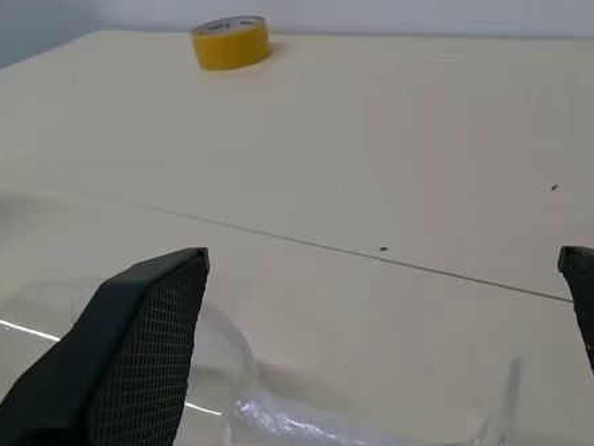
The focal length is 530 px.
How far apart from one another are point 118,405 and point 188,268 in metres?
0.033

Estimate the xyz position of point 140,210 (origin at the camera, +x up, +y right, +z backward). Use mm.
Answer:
(9, -113, -391)

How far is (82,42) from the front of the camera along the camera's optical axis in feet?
2.800

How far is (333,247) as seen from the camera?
12.29 inches

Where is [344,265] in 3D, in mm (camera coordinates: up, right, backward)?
(-24, 27, -297)

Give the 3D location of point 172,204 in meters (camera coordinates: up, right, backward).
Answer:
(0.013, -0.089, -0.388)

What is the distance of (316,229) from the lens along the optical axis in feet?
1.088

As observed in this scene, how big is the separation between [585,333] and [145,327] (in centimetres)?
7.5

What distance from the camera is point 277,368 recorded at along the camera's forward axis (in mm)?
238

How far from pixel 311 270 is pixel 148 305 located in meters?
0.224

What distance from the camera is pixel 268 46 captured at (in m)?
0.650

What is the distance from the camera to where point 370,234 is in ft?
1.040

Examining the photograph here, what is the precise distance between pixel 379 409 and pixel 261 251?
0.448 feet

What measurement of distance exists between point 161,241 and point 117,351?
293 millimetres

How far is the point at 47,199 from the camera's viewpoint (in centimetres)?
43.1

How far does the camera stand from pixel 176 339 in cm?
8.7

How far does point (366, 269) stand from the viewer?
11.45 inches
